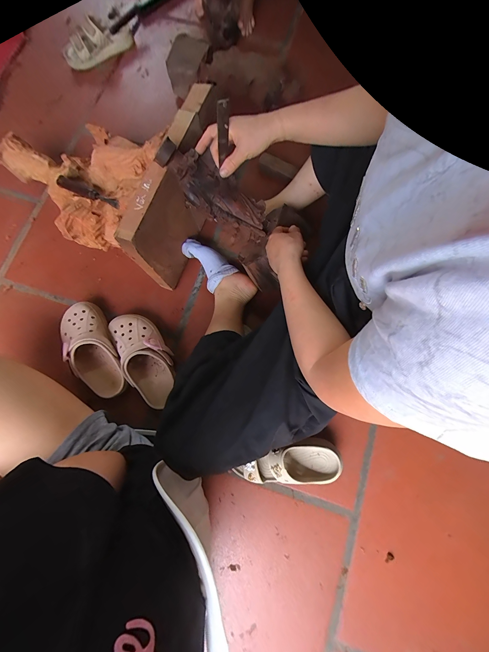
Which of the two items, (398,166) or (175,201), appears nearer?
(398,166)

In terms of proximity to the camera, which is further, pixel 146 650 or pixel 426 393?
pixel 146 650

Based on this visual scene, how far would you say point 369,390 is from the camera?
0.682 feet

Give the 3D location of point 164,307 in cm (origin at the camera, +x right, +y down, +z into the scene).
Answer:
(-21.0, -4.8, 69.2)

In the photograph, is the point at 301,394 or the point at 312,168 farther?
the point at 312,168

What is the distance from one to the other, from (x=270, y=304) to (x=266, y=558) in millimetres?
569

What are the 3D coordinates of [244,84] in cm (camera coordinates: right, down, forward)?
(-0.1, -70.4, 76.8)

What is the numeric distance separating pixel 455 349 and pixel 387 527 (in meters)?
0.68

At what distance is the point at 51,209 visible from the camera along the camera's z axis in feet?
2.47

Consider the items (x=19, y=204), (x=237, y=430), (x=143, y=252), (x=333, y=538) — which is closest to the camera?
(x=237, y=430)

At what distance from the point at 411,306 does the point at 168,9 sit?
141.3 cm

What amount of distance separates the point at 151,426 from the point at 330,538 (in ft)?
1.57

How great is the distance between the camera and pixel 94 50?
2.746ft

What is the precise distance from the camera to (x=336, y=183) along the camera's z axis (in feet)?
1.75

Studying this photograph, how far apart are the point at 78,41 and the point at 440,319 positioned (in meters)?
1.29

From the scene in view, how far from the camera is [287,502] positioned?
0.60 meters

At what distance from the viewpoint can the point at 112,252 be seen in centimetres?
71.4

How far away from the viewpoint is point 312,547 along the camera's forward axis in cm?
57.5

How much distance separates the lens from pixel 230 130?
1.430 ft

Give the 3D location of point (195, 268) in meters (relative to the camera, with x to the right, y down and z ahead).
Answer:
(-0.134, -0.157, 0.719)

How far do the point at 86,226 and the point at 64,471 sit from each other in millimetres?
489

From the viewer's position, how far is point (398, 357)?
0.16 metres

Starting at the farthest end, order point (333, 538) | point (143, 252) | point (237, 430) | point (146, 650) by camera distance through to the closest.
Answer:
point (333, 538) > point (143, 252) > point (237, 430) > point (146, 650)
